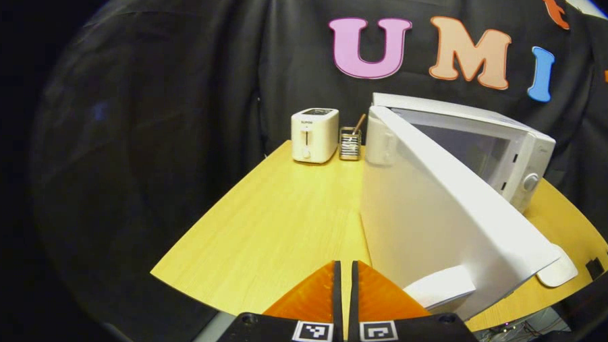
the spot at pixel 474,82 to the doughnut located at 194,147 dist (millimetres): not in frame
